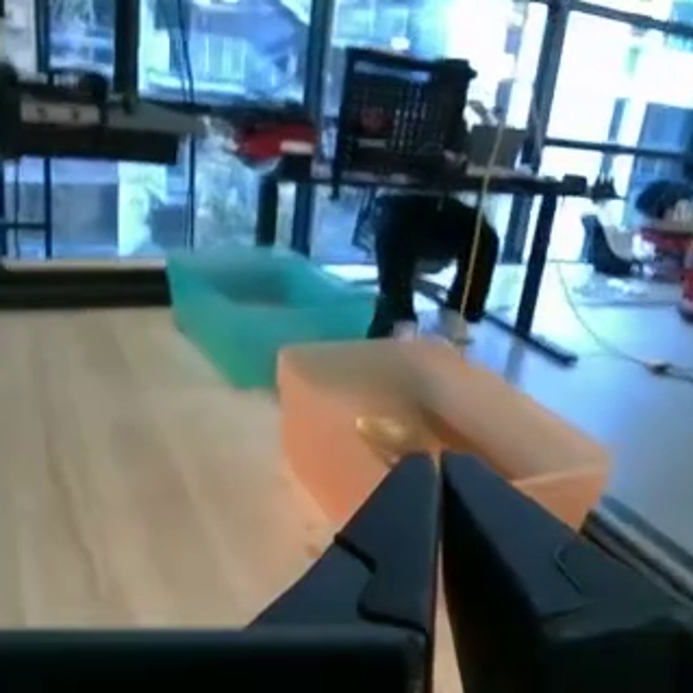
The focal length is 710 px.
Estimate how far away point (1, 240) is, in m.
3.36
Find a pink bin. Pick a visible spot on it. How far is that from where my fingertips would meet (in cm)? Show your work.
Where the fingertips would meet: pixel (438, 480), depth ≈ 10.9 cm
Pink bin: pixel (368, 381), depth ≈ 48.3 cm
Ahead = object depth - fingertip depth = 48.3 - 10.9 = 37.4 cm
Right of the fingertips ≈ -1.2 cm
Down from the fingertips ≈ -0.4 cm
Straight-line distance = sqrt(ahead^2 + right^2 + down^2) = sqrt(37.4^2 + (-1.2)^2 + (-0.4)^2) = 37.4 cm
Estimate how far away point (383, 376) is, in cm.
48.8
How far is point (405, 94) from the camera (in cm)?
239.7
